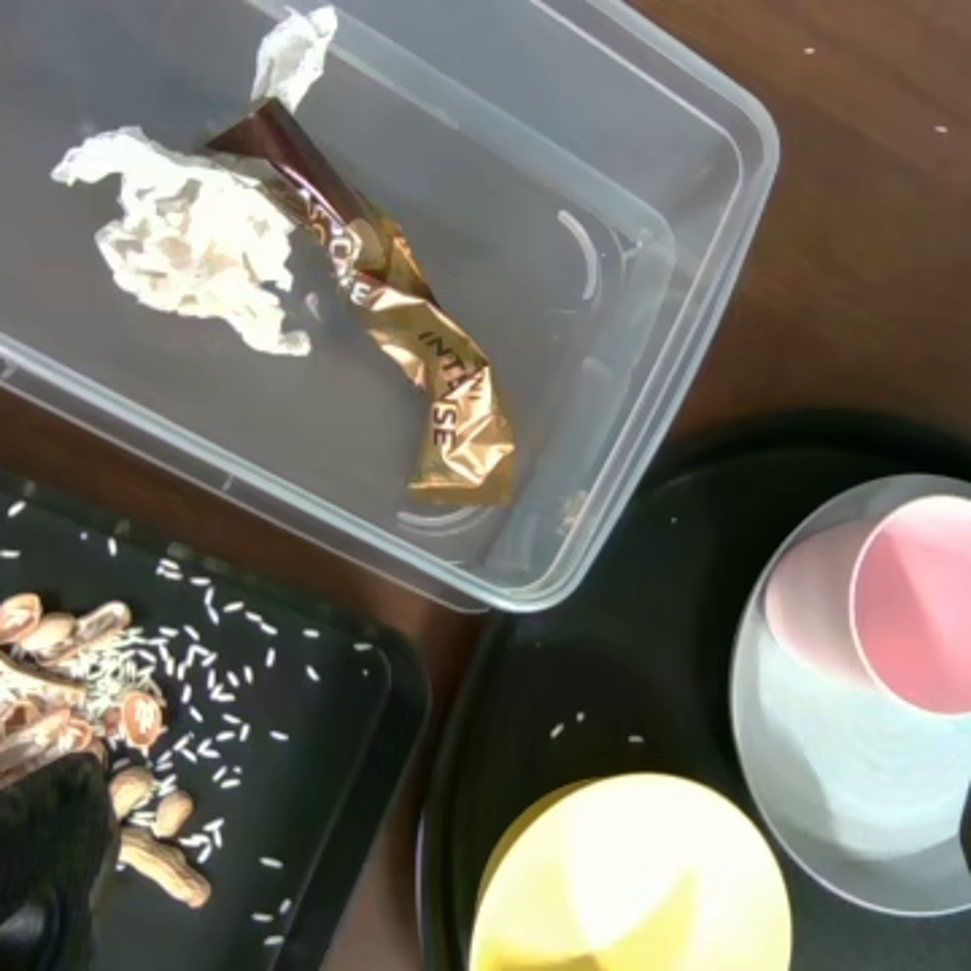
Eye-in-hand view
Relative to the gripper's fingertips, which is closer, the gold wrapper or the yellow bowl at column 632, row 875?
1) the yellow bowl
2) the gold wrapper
2
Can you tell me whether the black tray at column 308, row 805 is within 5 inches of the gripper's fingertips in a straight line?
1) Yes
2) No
2
